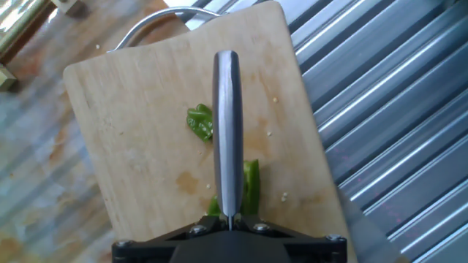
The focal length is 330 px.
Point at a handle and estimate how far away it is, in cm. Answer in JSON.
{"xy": [228, 141], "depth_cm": 15.3}
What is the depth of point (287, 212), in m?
0.341
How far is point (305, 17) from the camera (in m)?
0.346
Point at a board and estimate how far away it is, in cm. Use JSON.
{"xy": [135, 87], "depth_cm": 34.0}
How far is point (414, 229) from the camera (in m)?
0.356
